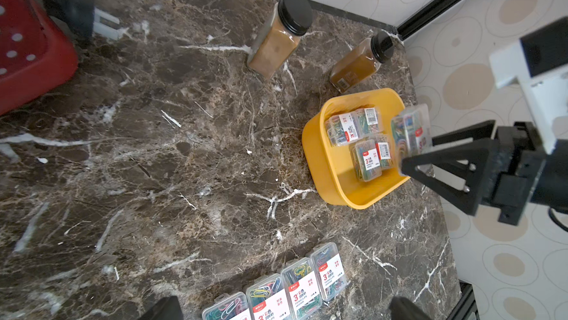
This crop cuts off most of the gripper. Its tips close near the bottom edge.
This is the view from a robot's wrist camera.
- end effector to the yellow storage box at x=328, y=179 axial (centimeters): 22.9
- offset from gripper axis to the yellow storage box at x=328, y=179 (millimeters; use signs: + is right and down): [+67, +52]
